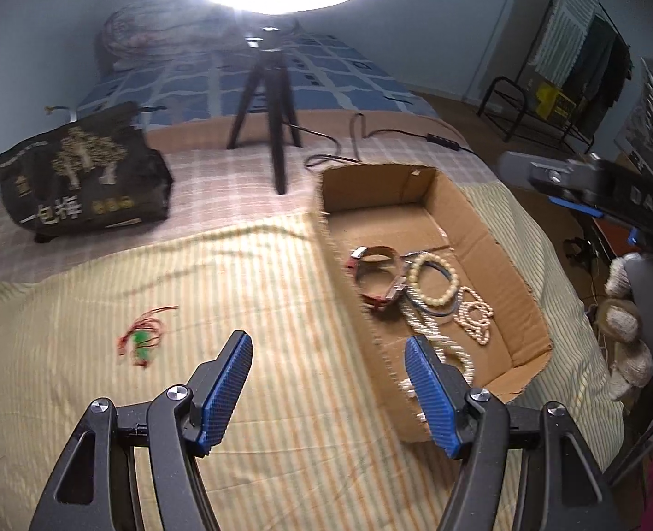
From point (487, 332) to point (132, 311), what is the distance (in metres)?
0.360

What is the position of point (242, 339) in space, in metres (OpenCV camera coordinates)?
(-0.034, 0.030, 0.110)

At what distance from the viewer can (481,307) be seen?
0.914ft

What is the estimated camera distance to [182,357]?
0.702 feet

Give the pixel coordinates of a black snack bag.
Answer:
[81, 190]

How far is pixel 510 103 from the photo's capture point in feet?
4.403

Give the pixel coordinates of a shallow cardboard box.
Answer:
[385,232]

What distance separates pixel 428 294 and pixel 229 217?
0.235 m

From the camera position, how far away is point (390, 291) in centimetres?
25.5

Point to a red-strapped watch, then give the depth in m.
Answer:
(379,278), 0.286 m

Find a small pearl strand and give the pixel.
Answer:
(478,315)

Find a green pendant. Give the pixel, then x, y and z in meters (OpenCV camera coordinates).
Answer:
(144, 338), at (-0.166, 0.066, 0.214)

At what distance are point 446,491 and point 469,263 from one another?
0.817ft

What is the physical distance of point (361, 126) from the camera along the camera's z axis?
1.559 ft

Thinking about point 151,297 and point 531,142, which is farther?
point 531,142

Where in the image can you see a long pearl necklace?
(445, 342)

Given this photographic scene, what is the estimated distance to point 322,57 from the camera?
0.805 metres

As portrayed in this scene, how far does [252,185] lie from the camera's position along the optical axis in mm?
344

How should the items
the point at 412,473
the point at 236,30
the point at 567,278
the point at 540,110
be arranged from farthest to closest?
the point at 540,110 > the point at 236,30 > the point at 567,278 > the point at 412,473

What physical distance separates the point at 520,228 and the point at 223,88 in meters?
0.685

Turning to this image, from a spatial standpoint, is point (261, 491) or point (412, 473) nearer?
point (261, 491)

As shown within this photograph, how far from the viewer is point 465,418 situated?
6.9 cm

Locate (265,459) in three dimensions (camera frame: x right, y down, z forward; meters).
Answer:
(-0.048, 0.151, 0.181)
